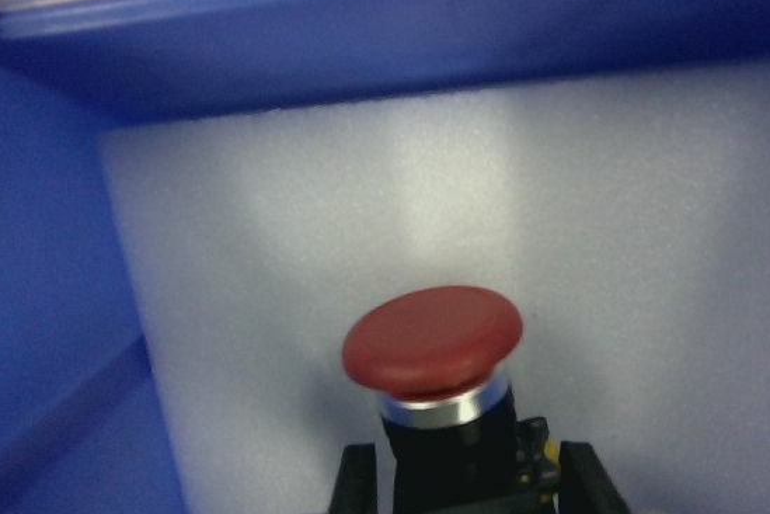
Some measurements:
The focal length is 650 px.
the red button @ 432,344 offset left or right of the fingertips:
Left 9 mm
end effector tip to the blue bin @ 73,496 distance:
88 mm
the red button @ 432,344 distance from lens:
130 mm
